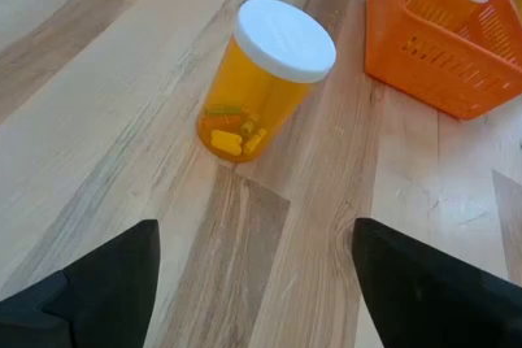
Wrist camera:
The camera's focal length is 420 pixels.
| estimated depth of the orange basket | 28 cm |
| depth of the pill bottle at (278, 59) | 16 cm |
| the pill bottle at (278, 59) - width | 4 cm |
